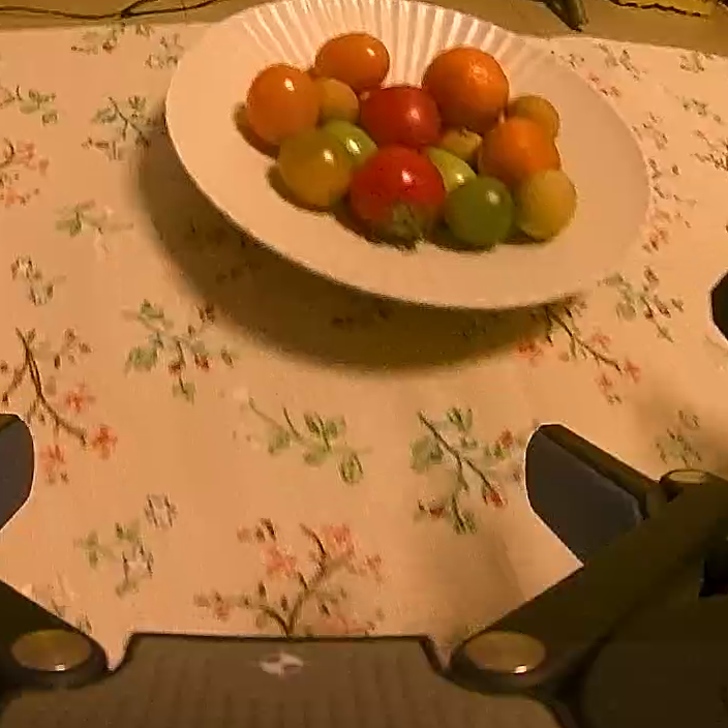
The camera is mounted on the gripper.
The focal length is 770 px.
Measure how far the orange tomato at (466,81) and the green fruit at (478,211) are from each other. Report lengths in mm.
74 millimetres
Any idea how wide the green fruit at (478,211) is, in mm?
28 millimetres
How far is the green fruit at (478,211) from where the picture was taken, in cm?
28.9 centimetres
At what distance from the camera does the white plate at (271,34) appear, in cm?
36.3 centimetres
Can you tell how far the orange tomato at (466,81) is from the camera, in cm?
33.1 centimetres
